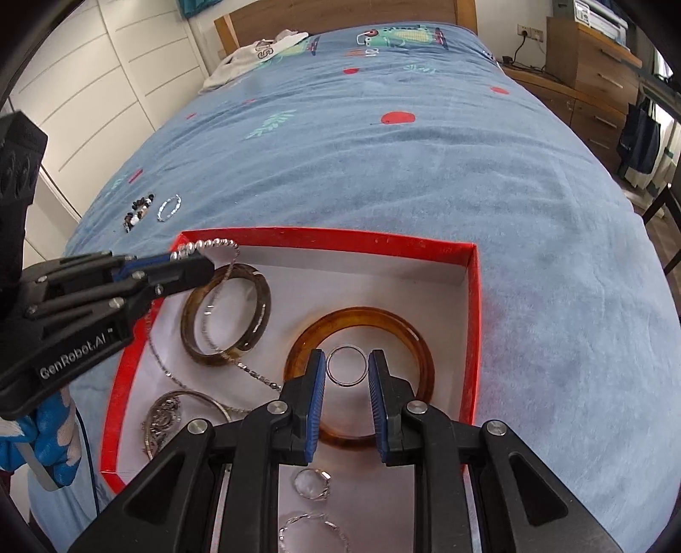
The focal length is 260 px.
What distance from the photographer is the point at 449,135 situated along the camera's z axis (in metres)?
0.23

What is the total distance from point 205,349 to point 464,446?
0.525 ft

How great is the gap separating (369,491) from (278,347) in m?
0.10

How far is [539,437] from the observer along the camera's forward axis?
0.285ft

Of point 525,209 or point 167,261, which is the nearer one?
point 167,261

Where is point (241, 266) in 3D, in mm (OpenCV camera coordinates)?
(-73, -17, 173)

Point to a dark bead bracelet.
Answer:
[138,210]

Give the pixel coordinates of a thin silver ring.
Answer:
(347,365)

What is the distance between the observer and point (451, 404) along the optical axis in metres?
0.10

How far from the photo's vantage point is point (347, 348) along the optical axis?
13.9 centimetres

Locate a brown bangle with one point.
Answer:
(225, 314)

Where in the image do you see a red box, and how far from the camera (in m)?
(475, 323), 0.097 m

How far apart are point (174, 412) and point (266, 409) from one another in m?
0.12

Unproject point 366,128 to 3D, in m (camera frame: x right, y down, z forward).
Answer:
(0.024, -0.192, 0.270)

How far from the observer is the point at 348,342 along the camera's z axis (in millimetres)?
141

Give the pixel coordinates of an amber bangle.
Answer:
[362,332]

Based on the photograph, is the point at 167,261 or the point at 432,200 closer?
the point at 167,261

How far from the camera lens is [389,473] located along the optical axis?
0.334 feet

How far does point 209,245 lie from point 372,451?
161mm

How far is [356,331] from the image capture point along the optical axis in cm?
14.3

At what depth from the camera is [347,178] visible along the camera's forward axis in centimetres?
21.7

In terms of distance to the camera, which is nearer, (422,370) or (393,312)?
(422,370)

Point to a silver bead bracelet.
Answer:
(209, 246)
